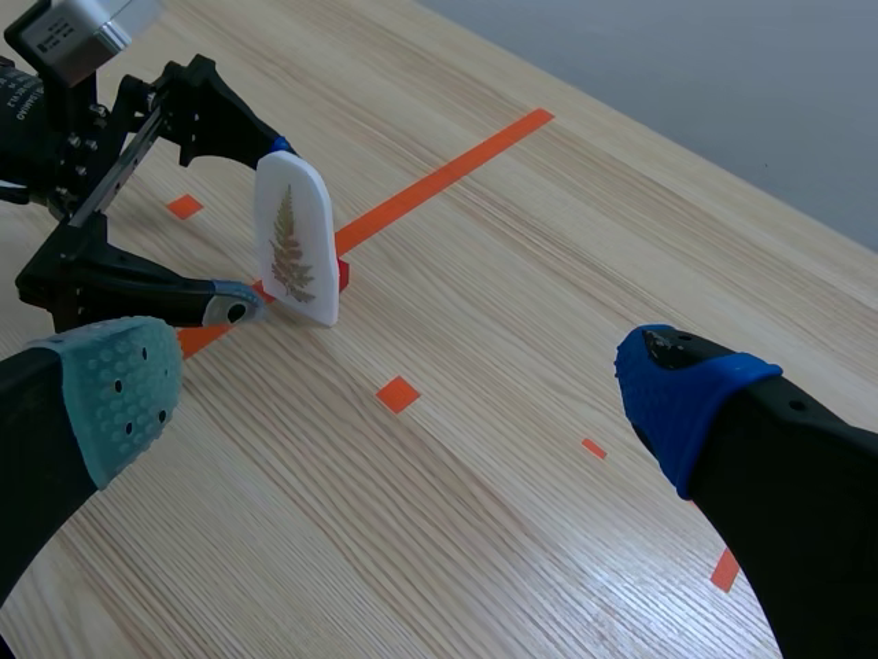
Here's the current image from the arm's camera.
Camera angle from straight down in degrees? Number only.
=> 36
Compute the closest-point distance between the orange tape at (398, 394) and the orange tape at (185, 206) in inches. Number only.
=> 7.7
